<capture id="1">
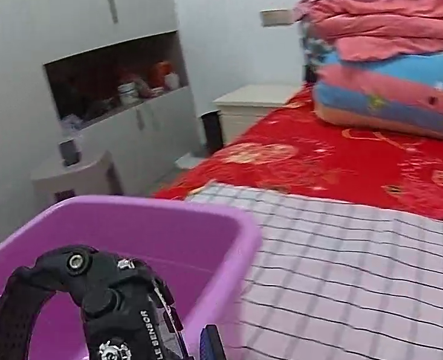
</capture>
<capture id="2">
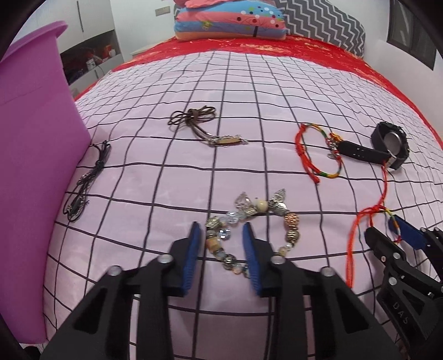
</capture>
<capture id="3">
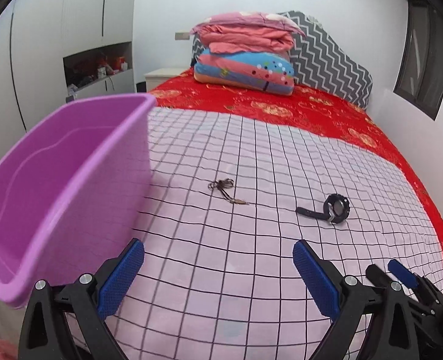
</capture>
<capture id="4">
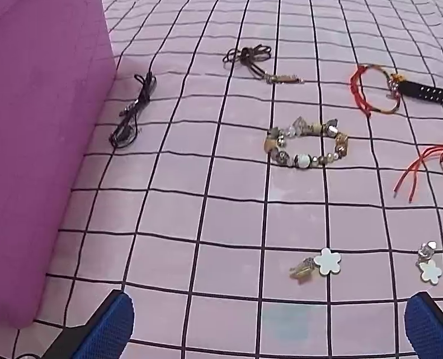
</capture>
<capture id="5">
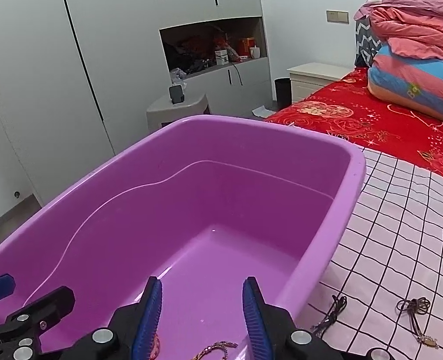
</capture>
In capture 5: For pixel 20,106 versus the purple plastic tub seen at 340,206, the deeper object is pixel 20,106.
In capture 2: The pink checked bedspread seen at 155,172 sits 14.7 cm from the camera.
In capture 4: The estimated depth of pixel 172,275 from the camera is 23.3 cm.
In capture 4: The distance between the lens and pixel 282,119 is 31.6 cm.
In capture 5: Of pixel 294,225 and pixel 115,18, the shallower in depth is pixel 294,225.
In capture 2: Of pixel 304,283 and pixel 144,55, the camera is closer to pixel 304,283.
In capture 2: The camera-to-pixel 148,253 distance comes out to 10.6 cm.
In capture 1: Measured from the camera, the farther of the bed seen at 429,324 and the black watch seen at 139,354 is the bed.
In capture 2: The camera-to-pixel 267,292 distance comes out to 6.5 cm.
